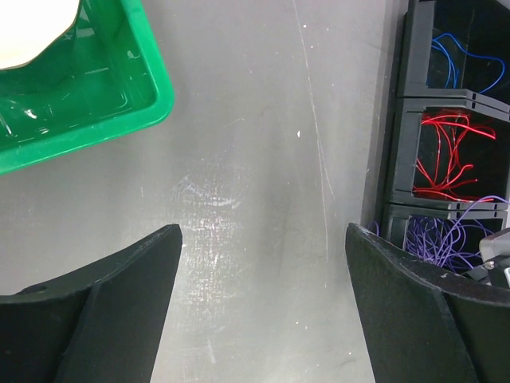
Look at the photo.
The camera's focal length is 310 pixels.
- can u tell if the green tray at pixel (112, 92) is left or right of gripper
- Hmm, left.
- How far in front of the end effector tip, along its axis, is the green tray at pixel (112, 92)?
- Roughly 0.120 metres.
